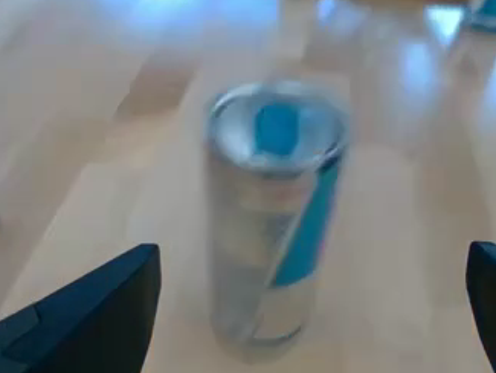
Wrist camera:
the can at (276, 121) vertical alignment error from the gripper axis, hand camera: 1.3 centimetres up
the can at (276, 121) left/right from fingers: 0.3 centimetres to the left
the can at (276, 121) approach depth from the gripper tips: 8.2 centimetres
